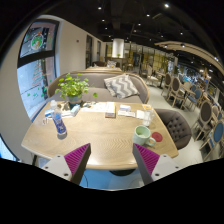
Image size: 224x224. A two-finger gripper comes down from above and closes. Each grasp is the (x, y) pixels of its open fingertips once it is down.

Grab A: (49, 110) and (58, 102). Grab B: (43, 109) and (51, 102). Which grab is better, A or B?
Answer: A

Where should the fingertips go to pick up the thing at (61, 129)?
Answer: [[50, 110], [59, 103]]

